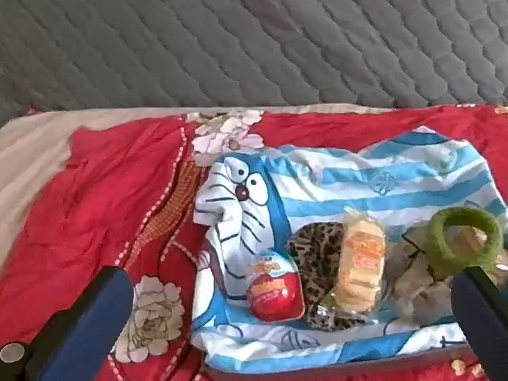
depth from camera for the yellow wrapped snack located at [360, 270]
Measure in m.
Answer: I'd say 0.302 m.
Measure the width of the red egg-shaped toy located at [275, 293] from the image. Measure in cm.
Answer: I'd estimate 4.7 cm.
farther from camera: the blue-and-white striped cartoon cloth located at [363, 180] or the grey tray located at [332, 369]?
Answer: That would be the blue-and-white striped cartoon cloth.
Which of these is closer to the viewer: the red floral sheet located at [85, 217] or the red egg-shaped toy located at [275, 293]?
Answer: Closer: the red egg-shaped toy
